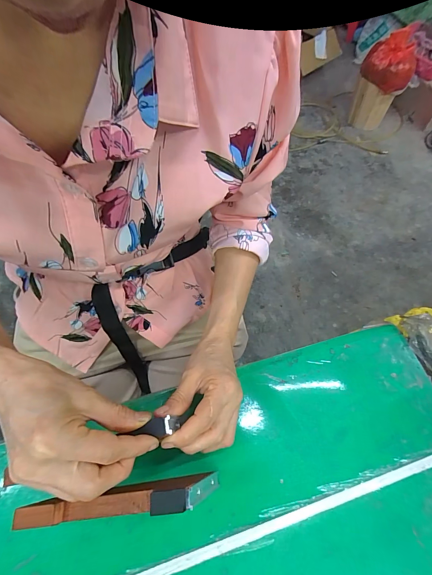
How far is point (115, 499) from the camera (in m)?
0.22
